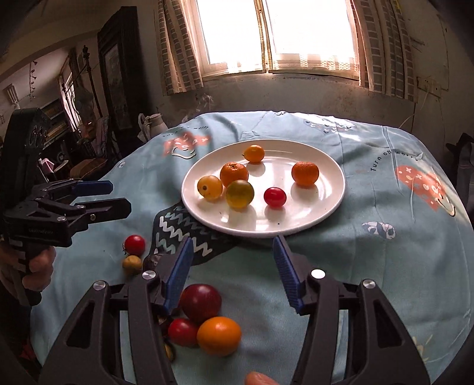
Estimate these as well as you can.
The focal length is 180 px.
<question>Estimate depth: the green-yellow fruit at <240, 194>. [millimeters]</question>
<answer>239 millimeters</answer>
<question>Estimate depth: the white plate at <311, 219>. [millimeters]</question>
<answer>199 millimeters</answer>
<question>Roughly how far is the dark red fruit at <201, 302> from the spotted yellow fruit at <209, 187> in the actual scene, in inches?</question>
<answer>6.5 inches</answer>
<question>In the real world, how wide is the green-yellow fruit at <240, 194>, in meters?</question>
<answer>0.038 meters</answer>
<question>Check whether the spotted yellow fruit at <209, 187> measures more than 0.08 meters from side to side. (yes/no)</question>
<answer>no</answer>
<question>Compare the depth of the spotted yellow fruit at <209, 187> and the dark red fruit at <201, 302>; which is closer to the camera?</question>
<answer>the dark red fruit</answer>
